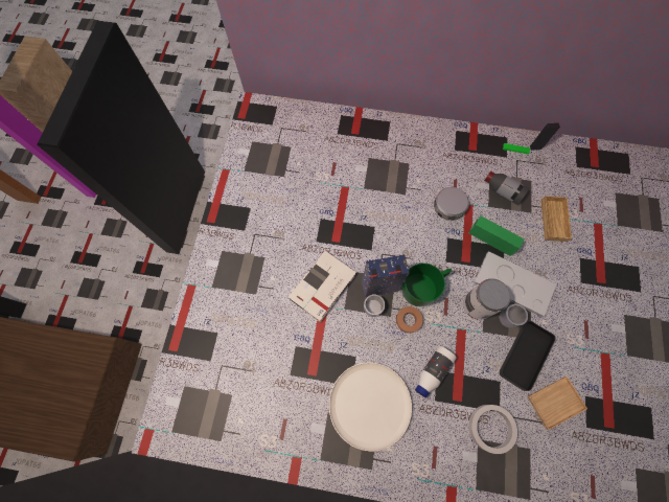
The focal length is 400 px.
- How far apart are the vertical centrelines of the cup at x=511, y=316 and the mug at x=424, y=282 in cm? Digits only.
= 22.3
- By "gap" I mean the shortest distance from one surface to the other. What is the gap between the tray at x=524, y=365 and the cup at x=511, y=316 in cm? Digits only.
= 1.2
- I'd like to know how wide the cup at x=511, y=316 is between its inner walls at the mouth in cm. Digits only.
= 4.2
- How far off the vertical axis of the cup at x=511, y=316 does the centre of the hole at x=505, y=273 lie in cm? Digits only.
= 10.9
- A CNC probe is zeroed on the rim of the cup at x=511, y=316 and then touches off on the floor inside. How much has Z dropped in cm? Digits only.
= 4.4
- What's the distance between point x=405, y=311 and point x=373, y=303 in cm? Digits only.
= 7.7
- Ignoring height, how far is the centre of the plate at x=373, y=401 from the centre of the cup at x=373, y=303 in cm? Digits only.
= 22.2
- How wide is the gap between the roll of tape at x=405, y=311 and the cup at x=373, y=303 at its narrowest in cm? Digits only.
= 3.6
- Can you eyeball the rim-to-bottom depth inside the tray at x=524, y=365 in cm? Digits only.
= 1.6
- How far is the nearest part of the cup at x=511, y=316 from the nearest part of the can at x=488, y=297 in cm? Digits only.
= 1.6
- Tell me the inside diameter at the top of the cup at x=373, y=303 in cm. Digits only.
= 4.3
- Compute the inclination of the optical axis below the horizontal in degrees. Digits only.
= 70
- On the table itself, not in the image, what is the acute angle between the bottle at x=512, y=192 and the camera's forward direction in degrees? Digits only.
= 53
